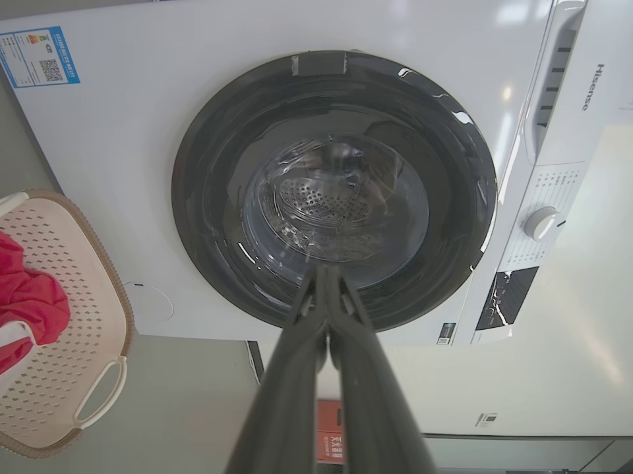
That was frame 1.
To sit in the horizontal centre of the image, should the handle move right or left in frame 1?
Right
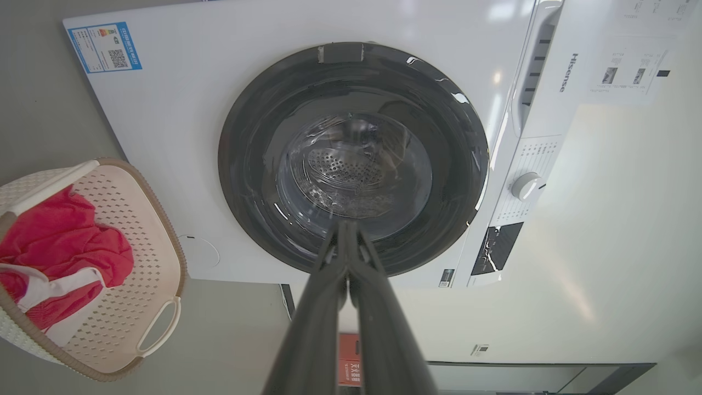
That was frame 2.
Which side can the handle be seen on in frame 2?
Left
